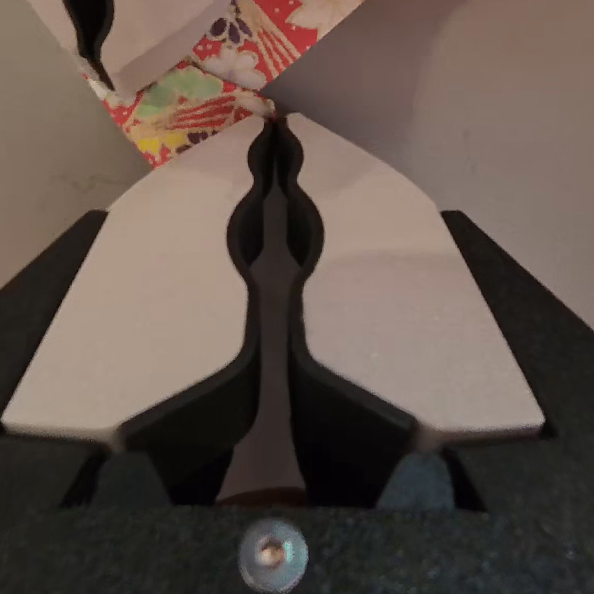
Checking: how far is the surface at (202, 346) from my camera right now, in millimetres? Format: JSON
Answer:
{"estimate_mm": 75}
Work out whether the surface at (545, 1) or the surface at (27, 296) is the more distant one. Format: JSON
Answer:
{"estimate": "surface at (545, 1)"}
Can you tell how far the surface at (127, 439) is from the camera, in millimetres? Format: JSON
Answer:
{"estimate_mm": 68}
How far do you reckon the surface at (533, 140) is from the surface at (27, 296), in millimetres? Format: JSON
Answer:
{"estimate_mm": 126}
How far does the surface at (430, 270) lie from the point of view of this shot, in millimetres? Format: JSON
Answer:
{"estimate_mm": 85}
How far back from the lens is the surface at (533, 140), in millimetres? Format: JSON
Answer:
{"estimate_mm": 145}
